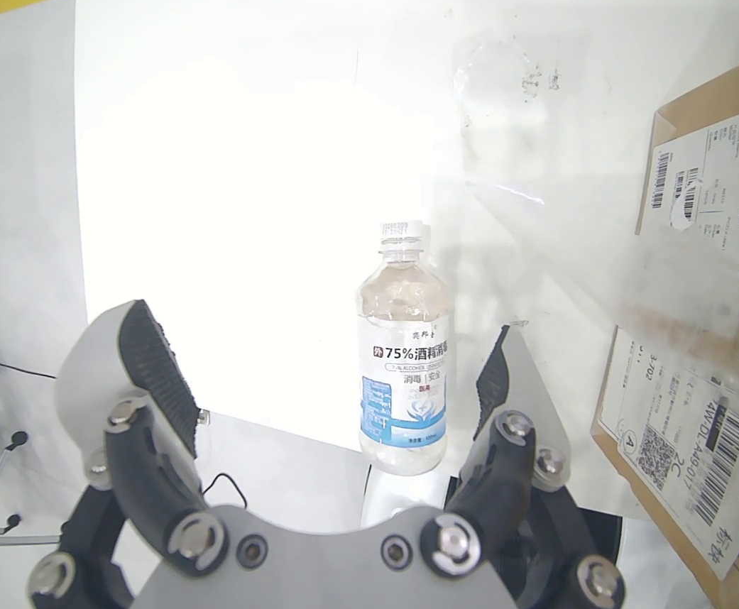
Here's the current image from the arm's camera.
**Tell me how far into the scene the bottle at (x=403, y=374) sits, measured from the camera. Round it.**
22 cm.

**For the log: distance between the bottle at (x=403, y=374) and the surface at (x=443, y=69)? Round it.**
21 cm.

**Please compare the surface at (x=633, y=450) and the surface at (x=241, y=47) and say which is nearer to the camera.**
The surface at (x=633, y=450).

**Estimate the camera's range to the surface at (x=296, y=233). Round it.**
28 cm.

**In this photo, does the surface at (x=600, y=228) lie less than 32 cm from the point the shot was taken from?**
Yes.

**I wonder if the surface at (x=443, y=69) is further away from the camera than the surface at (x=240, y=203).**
No.

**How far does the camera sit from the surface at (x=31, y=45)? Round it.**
91 cm.

